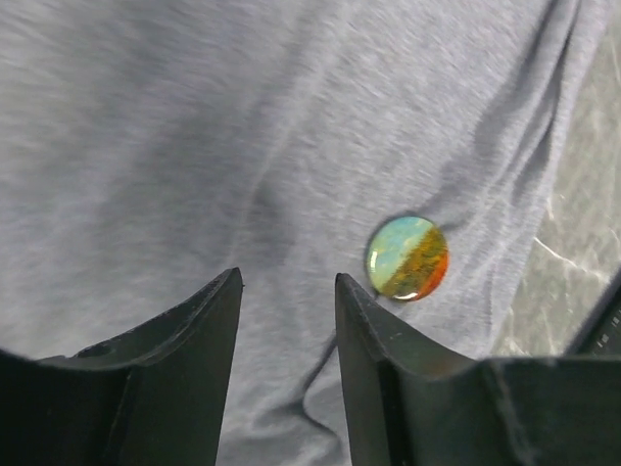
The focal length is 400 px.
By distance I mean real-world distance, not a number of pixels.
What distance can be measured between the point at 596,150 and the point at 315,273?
21.1cm

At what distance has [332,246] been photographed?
0.627 feet

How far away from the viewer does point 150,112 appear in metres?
0.142

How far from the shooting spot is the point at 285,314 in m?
0.190

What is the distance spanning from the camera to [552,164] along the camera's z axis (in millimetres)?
245

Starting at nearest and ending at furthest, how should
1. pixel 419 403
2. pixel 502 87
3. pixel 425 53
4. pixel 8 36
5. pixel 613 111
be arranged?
1. pixel 419 403
2. pixel 8 36
3. pixel 425 53
4. pixel 502 87
5. pixel 613 111

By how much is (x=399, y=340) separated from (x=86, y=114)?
0.407 feet

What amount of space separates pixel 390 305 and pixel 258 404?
0.085m

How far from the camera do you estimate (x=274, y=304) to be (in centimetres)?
18.5

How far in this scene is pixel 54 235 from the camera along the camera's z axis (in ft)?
0.456

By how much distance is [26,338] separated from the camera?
0.144 metres

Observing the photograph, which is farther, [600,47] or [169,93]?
[600,47]

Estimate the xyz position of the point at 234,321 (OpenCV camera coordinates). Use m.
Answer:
(-0.025, 0.029, 0.133)

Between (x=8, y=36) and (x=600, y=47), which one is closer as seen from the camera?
(x=8, y=36)

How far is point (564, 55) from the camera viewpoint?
222mm

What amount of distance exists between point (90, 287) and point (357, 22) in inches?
5.94

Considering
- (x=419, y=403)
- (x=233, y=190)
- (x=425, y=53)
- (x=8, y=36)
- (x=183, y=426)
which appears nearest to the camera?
(x=419, y=403)

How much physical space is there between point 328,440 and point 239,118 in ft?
0.593

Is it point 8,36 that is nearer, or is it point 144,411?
point 144,411

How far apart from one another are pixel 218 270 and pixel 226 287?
0.049 meters

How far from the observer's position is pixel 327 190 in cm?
18.2

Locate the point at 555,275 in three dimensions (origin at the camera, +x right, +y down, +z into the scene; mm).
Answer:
(170, 29, 278)

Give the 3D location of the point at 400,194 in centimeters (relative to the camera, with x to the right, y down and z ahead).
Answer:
(4.5, -1.9, 20.1)
